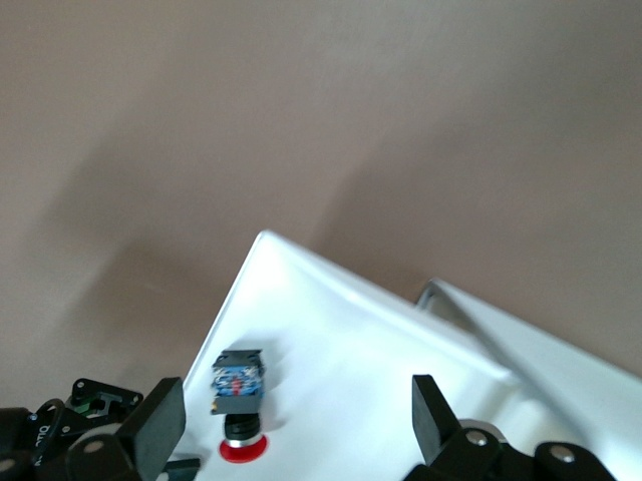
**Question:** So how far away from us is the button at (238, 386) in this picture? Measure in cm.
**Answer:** 29.8 cm.

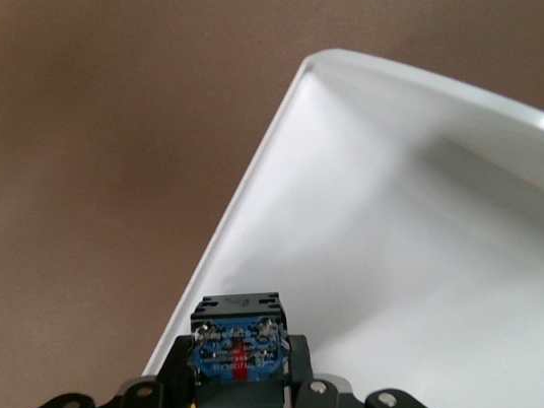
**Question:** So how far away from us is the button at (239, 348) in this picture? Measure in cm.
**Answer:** 14.2 cm.

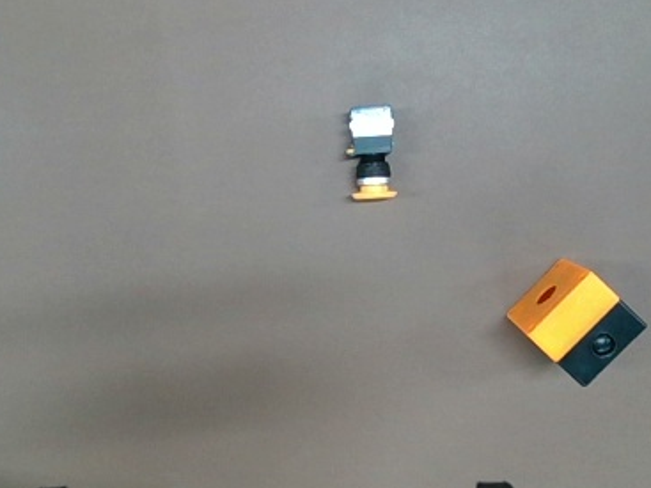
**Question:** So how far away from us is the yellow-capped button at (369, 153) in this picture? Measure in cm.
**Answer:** 57.2 cm.

